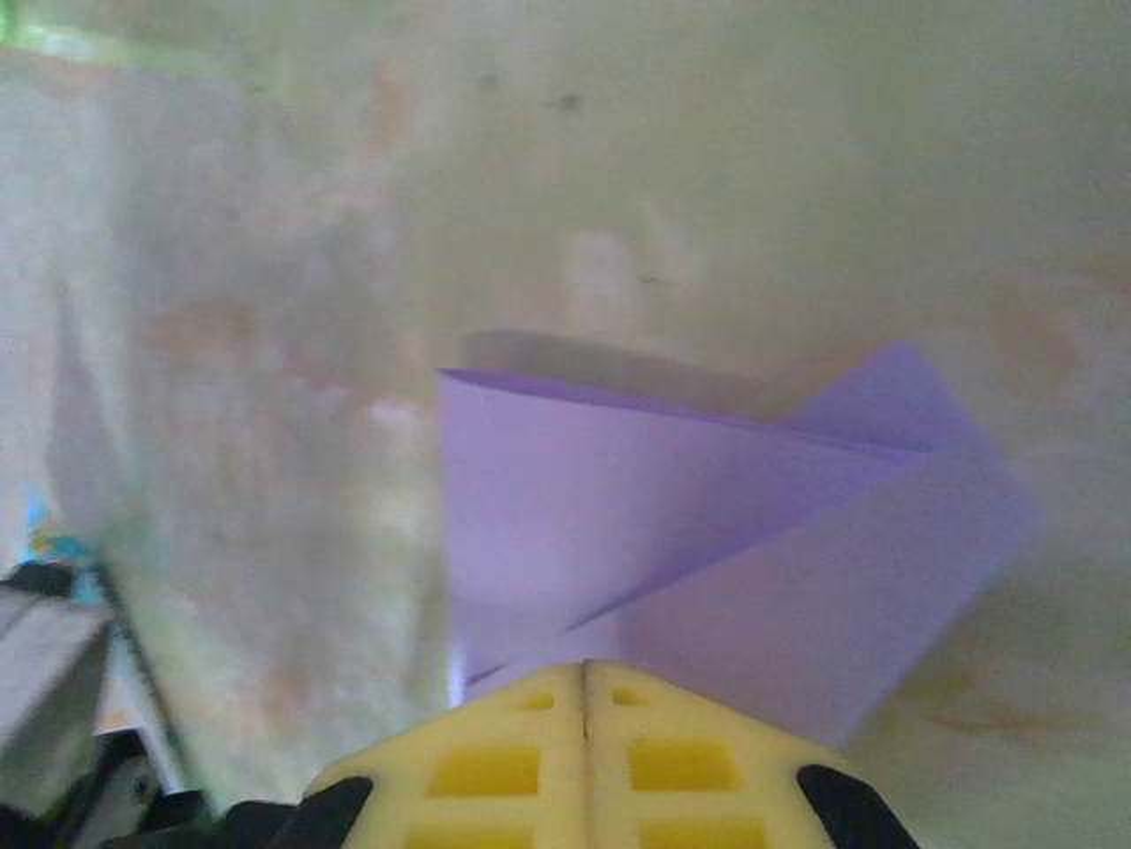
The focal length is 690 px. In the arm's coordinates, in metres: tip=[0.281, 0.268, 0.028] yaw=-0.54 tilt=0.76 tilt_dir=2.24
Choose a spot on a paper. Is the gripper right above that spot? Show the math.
Paper: pixel (774, 566)
Going straight down, the gripper lands at: (642, 656)
Error right in the picture ≈ 0.019 m
Error up in the picture ≈ 0.019 m
Picture right, in the arm's axes = (cos(yaw), sin(yaw)) = (cos(-0.54), sin(-0.54)) = (0.858, -0.514)
Picture up, in the arm's axes = (-sin(yaw), cos(yaw)) = (0.514, 0.858)
Move = error right × picture right + error up × picture up = 0.019 × (0.858, -0.514) + 0.019 × (0.514, 0.858) = (0.026, 0.007) m
Goal = tip + move = (0.281, 0.268) + (0.026, 0.007) = (0.307, 0.275) m
Length of the move = √(0.026² + 0.007²) = 0.027 m
Lined up (within 0.02 m)? 0.027 ≥ 0.02, so no
